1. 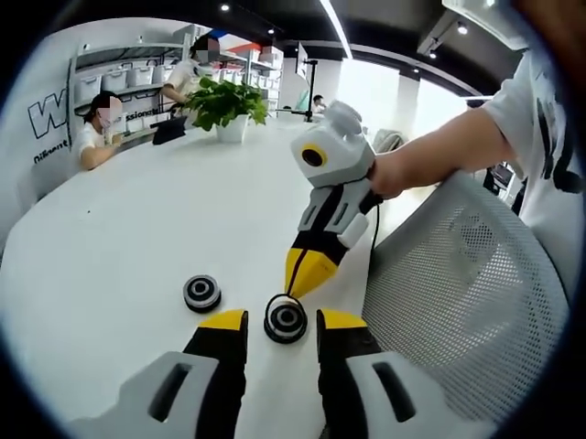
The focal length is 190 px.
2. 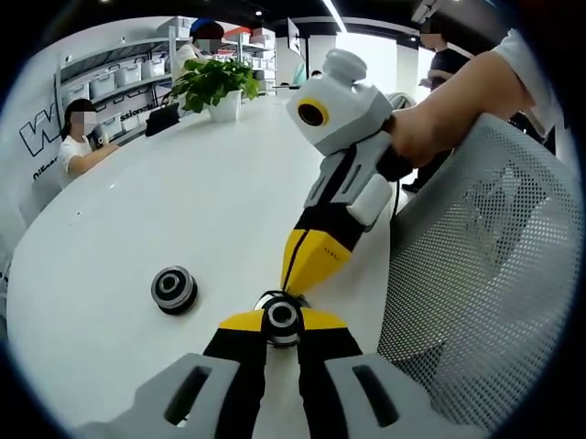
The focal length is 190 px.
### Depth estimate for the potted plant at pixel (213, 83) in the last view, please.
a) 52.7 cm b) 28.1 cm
a

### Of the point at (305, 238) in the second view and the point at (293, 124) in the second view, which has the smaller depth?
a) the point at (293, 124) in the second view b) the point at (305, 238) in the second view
b

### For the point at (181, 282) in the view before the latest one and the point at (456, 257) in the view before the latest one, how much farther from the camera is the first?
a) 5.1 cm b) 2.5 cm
a

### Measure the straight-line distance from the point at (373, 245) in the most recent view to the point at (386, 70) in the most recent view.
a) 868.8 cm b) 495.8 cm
b

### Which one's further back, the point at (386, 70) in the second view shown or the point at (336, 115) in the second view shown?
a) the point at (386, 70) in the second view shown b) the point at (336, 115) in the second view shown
a

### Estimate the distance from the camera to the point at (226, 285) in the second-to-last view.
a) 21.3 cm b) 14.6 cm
a

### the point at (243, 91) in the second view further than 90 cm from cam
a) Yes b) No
b

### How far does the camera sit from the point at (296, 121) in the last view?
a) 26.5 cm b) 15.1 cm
b

